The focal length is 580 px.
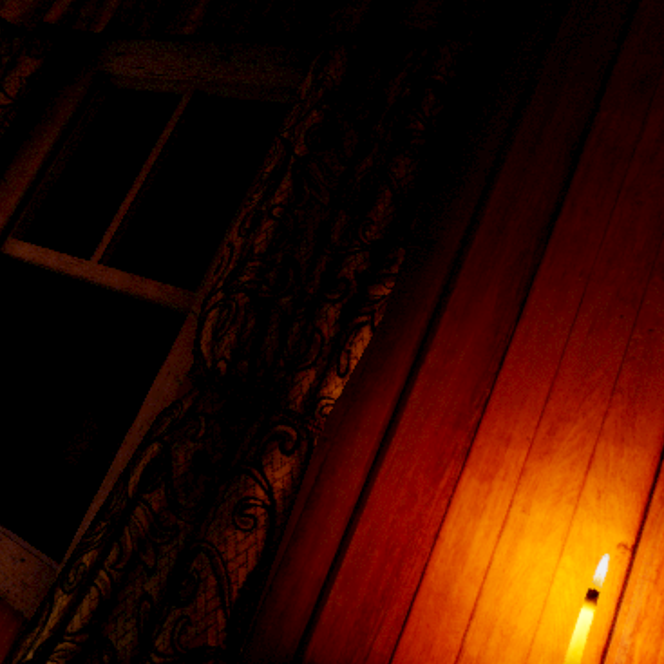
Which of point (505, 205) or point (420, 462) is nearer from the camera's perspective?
point (420, 462)

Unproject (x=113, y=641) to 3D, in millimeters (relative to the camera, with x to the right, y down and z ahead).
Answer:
(-417, 589, 1032)

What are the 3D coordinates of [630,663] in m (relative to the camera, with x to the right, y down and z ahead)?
(0.47, 0.53, 0.98)

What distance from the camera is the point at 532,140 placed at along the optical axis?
1.43 m

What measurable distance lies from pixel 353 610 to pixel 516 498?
0.37 meters

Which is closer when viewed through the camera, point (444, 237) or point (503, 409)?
point (503, 409)

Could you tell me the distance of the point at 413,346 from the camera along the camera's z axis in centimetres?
129

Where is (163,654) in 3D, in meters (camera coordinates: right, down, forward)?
(-0.30, 0.57, 0.98)

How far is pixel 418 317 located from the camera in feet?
4.33

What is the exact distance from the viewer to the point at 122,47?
198 centimetres

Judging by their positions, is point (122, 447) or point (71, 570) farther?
point (122, 447)

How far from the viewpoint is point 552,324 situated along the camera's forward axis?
124 cm

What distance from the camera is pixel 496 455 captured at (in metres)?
1.16

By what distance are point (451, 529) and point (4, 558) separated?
1045 millimetres

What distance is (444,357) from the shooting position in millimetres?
1267

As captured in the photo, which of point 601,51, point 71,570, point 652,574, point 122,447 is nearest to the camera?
point 652,574

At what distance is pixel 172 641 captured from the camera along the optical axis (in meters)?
0.98

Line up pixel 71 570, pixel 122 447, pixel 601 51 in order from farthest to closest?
pixel 601 51 → pixel 122 447 → pixel 71 570

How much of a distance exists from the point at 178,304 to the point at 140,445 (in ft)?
1.46

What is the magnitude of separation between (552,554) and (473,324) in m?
0.47

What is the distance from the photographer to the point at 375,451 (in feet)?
3.99

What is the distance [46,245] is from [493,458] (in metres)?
1.50

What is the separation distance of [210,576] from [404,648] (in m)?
0.37
